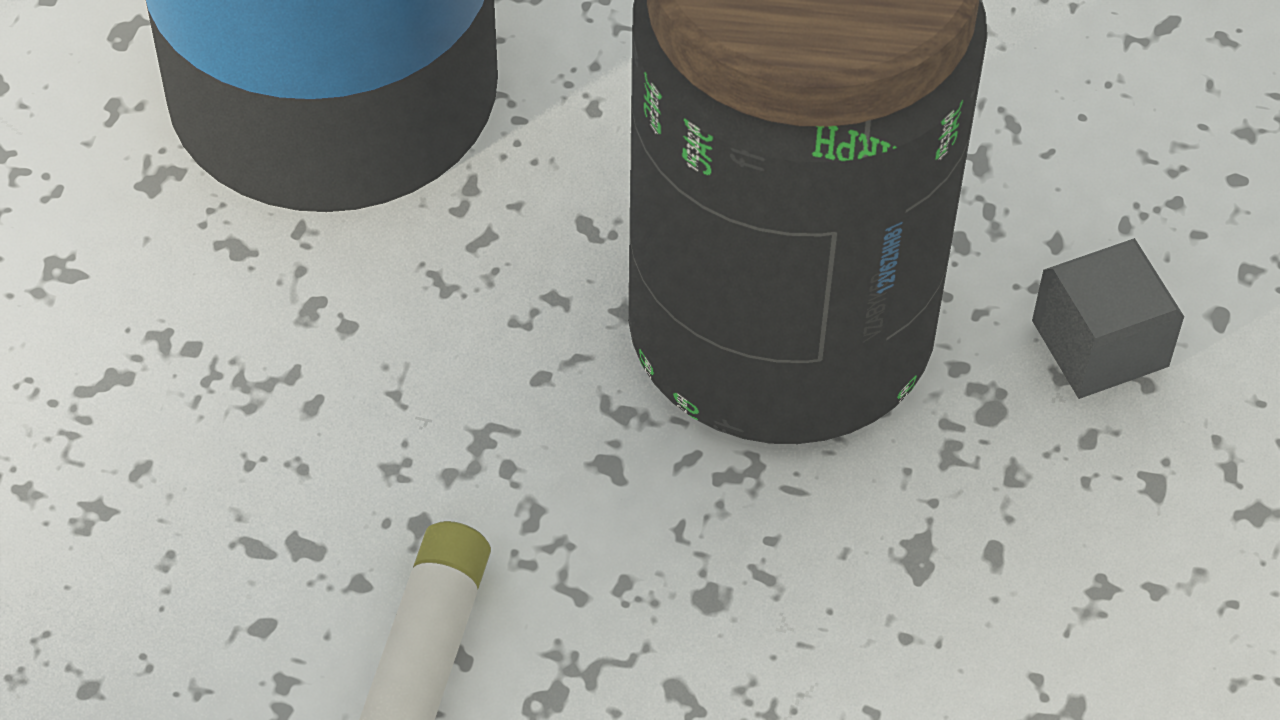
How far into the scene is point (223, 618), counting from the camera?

I'd say 57.2cm.

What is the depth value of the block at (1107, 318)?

Depth: 58.9cm.

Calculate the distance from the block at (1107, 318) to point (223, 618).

~19.2cm

